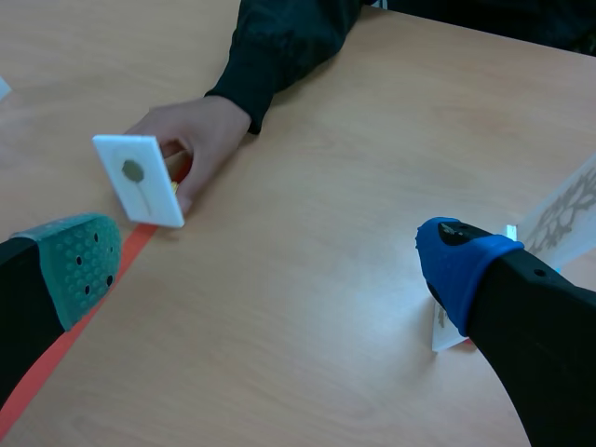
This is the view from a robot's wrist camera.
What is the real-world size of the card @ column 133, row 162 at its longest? 8.7cm.
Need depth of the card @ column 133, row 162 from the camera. 30.0cm.
